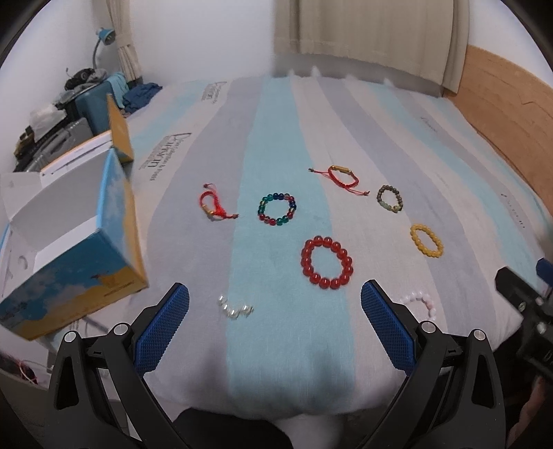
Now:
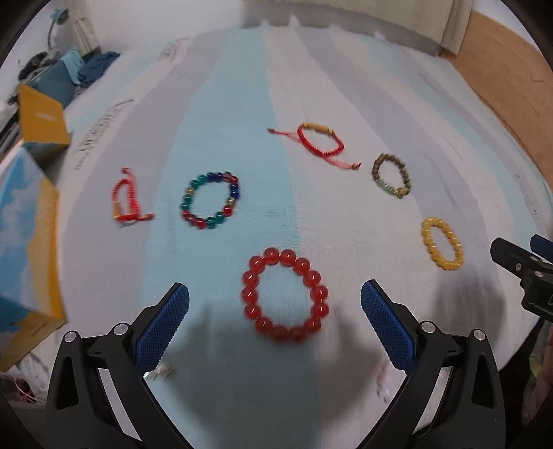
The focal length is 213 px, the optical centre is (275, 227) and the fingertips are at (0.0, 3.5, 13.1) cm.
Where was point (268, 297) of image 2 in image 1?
[317, 263]
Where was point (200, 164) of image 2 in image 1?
[267, 186]
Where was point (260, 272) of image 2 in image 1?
[311, 249]
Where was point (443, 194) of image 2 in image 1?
[428, 210]
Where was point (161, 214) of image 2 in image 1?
[243, 215]
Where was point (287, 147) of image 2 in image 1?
[322, 181]
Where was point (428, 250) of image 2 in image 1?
[415, 243]
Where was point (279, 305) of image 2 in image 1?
[323, 267]
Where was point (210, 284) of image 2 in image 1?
[281, 255]
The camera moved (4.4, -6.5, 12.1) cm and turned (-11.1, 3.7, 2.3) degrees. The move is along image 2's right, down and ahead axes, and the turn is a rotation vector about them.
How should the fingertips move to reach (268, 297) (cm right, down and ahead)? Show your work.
Same point in image 1: (317, 263)
Lens distortion: small
With the camera's turn undone = (317, 263) rotated by (11.1, -3.7, -2.3) degrees = (303, 220)
Disparity in y = 220 - 297 = -77 px
Pixels from centre = 220 - 227 = -7 px
Depth = (focal length * move down - pixels from centre * move ahead) / disparity = (213 * (-6.5) - (-7) * 12.1) / (-77) = (-1384.5 - (-84.7)) / (-77) = -1299.8 / (-77) = 16.9 cm
Right of the camera: about -0.6 cm
Down from the camera: about 5.9 cm
From the fingertips = (right, down, depth) - fingertips = (-0.6, 5.9, 16.9) - (0.0, 3.5, 13.1) = (-0.6, 2.4, 3.8) cm
Between the fingers? no
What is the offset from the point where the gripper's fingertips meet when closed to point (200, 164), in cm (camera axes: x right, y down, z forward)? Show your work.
Same point in image 1: (267, 186)
Lens distortion: too large to triangulate
Estimated depth: about 23.2 cm
Right of the camera: about -8.7 cm
Down from the camera: about -7.4 cm
From the fingertips = (right, down, depth) - fingertips = (-8.7, -7.4, 23.2) - (0.0, 3.5, 13.1) = (-8.7, -10.9, 10.1) cm
Between the fingers? no
